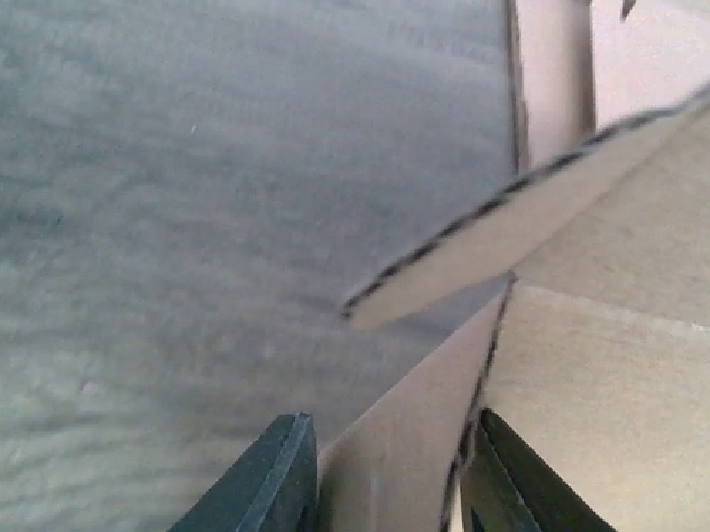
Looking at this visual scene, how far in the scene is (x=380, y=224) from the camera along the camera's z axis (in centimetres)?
31.2

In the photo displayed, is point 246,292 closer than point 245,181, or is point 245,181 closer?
point 246,292

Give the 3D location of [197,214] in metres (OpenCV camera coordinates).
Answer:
(-0.079, -0.026, 0.283)

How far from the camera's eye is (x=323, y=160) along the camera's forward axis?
1.036 ft

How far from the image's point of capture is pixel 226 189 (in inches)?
11.51

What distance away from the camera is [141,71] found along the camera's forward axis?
302 mm

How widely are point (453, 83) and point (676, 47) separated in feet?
0.617

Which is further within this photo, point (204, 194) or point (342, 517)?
point (204, 194)

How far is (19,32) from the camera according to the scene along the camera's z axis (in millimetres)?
289

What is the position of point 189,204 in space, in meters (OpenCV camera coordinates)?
(-0.083, -0.031, 0.284)

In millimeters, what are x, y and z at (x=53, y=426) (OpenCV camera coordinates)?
(-123, 65, 235)

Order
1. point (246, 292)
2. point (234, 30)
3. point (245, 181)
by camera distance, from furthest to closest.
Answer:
point (234, 30), point (245, 181), point (246, 292)

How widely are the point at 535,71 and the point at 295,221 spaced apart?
0.210 meters

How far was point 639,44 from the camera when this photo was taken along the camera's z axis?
1.295 ft

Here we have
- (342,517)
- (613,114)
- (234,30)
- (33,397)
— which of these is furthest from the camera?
(613,114)

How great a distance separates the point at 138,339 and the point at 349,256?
11.0cm

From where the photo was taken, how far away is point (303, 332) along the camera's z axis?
0.278 meters

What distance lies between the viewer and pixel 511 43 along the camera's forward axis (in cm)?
39.8

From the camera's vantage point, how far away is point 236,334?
26.8cm

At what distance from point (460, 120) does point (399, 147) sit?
53 mm

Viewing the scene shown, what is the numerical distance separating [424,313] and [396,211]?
0.061 metres

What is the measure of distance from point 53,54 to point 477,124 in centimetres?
24.7

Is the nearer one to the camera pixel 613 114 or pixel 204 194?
pixel 204 194
